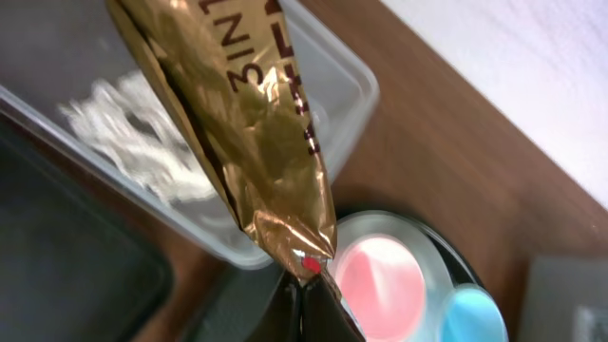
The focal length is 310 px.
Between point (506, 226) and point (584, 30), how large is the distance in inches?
9.83

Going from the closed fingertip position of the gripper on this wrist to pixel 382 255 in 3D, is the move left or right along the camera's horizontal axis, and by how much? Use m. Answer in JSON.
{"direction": "right", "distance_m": 0.061}

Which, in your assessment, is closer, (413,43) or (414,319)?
(414,319)

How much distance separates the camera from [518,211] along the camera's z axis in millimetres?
437

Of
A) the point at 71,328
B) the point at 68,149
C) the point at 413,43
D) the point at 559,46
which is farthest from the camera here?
the point at 413,43

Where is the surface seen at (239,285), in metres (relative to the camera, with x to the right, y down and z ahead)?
(-0.058, 0.102, 0.276)

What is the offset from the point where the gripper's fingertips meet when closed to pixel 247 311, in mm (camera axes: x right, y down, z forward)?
(-50, 91, 179)

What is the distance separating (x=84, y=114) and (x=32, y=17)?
109mm

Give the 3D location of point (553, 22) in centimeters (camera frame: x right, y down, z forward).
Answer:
(28.8, -17.3, 35.3)

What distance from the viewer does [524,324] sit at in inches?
15.25

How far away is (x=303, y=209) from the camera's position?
0.268 feet

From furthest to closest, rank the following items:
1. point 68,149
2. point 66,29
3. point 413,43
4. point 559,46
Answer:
1. point 413,43
2. point 559,46
3. point 66,29
4. point 68,149

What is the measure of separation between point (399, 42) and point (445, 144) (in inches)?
6.18

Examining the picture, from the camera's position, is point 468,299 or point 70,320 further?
point 468,299

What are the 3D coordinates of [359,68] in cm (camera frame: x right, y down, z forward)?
(4.6, -8.6, 25.8)

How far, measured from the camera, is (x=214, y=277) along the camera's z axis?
272 millimetres

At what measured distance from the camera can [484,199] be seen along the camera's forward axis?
0.419 metres

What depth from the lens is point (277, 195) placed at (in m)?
0.081

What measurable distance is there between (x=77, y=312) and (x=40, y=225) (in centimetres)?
7.2

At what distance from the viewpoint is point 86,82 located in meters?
0.270

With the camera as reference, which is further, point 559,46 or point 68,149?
point 559,46

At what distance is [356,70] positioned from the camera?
0.260 m

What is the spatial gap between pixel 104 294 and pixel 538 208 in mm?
549

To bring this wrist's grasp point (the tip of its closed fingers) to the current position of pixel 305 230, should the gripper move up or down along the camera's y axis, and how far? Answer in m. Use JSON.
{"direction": "up", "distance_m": 0.018}

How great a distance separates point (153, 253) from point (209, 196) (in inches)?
2.57

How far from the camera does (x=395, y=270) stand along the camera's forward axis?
0.239 m

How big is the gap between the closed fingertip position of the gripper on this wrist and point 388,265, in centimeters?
16.2
